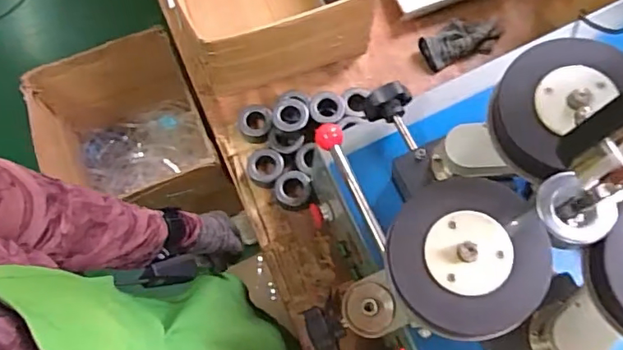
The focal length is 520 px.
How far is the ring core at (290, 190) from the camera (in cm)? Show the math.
Endpoints: (293, 170), (293, 210)
Actual span ≈ 6.7 cm
Apparent span = 210 - 170 = 40 px
Distance = focal length · actual span / apparent span = 520 · 6.7 / 40 = 87.1 cm
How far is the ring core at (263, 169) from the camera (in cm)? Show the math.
Endpoints: (246, 167), (285, 167)
Actual span ≈ 6.6 cm
Apparent span = 285 - 246 = 39 px
Distance = focal length · actual span / apparent span = 520 · 6.6 / 39 = 88.0 cm
